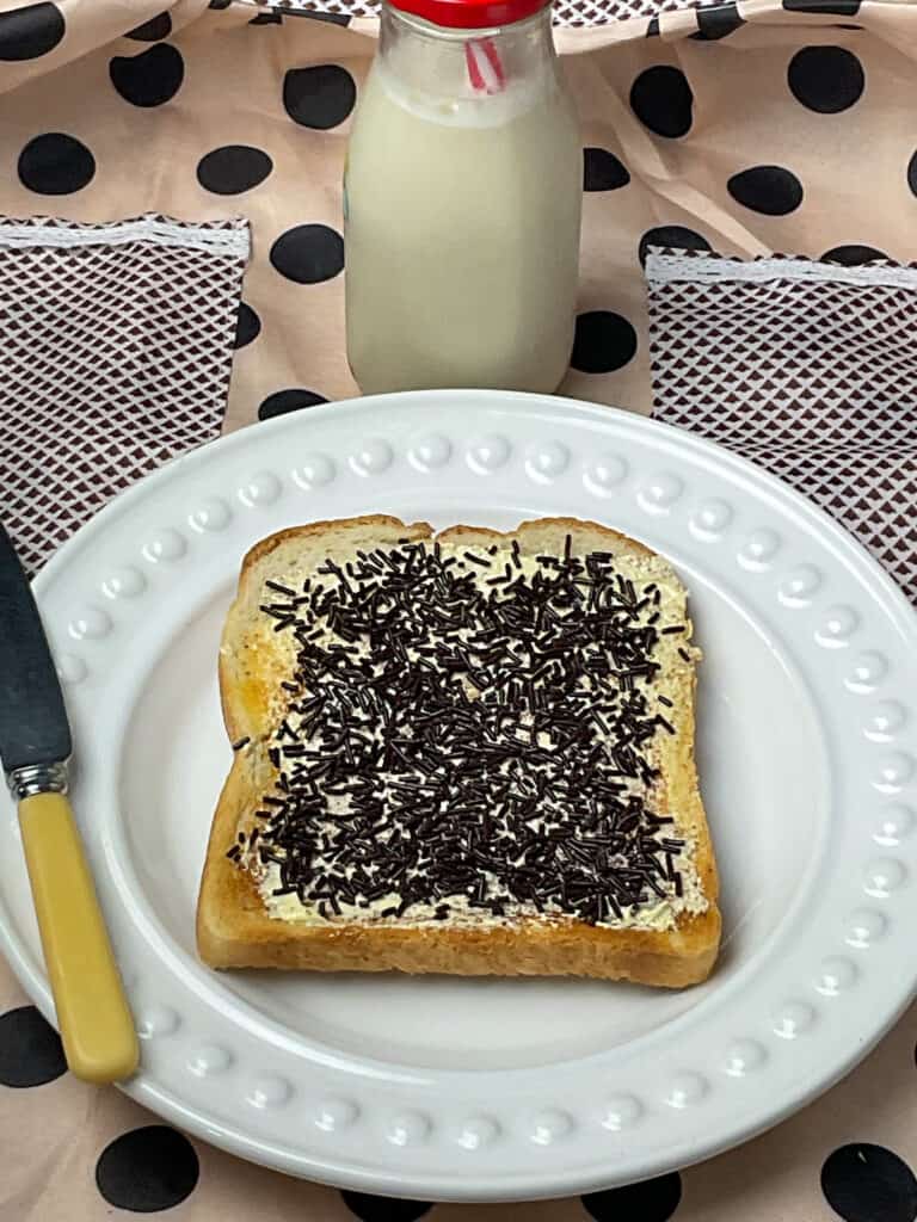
Is the white milk or the slice of bread at (482, 901) the nearer one? Answer in JSON.

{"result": "slice of bread"}

Please tell me the depth of the yellow knife handle as seen from the camera. Measure in inches. Answer in JSON.

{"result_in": 21.1}

Which has the lower depth value, point (529, 918) or point (535, 94)? Answer in JSON.

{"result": "point (529, 918)"}

How far into the scene is point (847, 405), counting from the camera? Measure in inches. Answer in JSON.

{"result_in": 29.1}

Point (799, 118) is how far from the camera? Measure in inches. Answer in JSON.

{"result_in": 31.8}

